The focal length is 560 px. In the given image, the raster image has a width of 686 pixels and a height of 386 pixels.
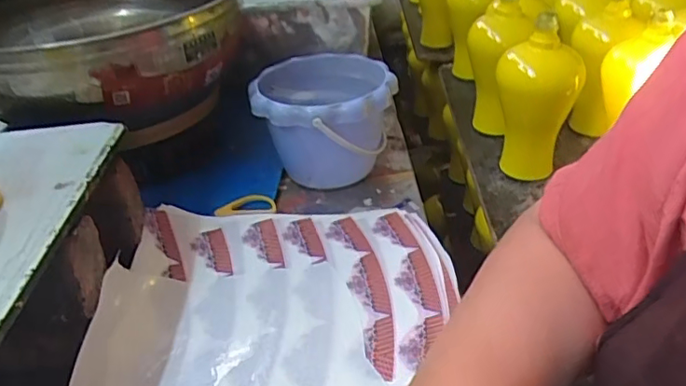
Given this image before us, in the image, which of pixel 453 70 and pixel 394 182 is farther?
pixel 453 70

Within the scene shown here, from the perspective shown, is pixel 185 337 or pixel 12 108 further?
pixel 12 108

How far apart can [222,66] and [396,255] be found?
0.913 ft

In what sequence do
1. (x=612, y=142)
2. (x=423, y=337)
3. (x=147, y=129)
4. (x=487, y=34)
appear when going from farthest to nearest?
(x=487, y=34) > (x=147, y=129) > (x=423, y=337) > (x=612, y=142)

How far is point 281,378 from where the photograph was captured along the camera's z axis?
418mm

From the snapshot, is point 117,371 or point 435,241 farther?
point 435,241

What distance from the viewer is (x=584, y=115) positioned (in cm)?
81.4

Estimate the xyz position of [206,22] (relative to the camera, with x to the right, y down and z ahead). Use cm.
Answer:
(-13.8, -17.2, 57.1)

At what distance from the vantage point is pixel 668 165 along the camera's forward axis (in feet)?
0.780

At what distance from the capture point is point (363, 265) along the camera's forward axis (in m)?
0.525

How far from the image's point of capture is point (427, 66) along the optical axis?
4.366 feet

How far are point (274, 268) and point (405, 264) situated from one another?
123 mm

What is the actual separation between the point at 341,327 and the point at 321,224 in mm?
150

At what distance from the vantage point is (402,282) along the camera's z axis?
0.502 meters

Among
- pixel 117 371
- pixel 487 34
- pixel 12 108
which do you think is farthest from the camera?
pixel 487 34

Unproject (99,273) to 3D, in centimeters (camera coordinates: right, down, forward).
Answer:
(-18.2, 6.0, 42.0)

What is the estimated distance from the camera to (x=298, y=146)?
612mm

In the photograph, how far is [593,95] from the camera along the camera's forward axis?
80.1cm

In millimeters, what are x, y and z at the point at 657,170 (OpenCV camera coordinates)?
(137, -10, 245)

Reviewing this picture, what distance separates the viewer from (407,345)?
1.438 feet

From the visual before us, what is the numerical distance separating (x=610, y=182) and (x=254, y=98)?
1.303 ft

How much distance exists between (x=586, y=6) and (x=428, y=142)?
632 millimetres

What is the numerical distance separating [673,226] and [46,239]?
0.360 meters
